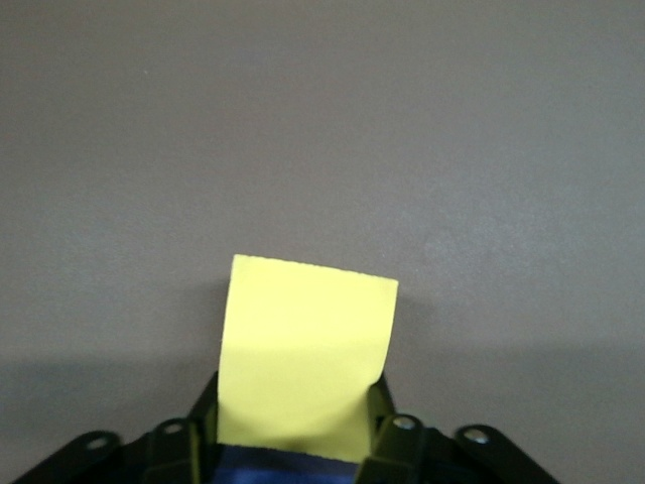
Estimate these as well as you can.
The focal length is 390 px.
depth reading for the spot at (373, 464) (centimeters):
8.9
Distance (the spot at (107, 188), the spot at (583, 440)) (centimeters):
27.3
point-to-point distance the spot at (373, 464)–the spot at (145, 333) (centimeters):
14.1
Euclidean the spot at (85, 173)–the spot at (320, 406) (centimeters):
16.8
